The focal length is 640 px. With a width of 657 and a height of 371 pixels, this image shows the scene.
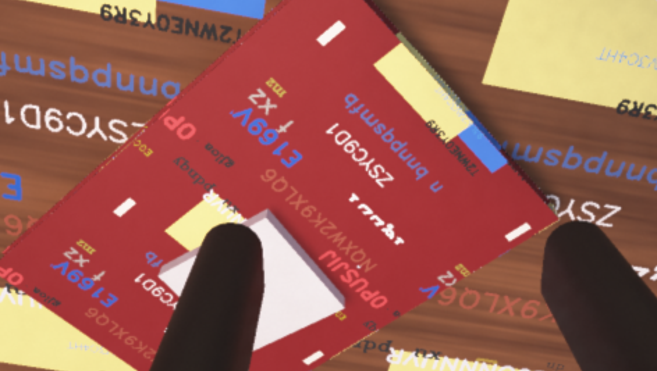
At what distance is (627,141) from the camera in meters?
0.23

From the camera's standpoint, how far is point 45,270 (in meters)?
0.26

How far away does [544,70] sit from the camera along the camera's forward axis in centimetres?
21.8

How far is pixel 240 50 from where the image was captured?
20.6 cm

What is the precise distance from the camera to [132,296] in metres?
0.27

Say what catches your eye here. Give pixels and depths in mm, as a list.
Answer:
- book [304, 157]: 228 mm
- tile [286, 282]: 253 mm
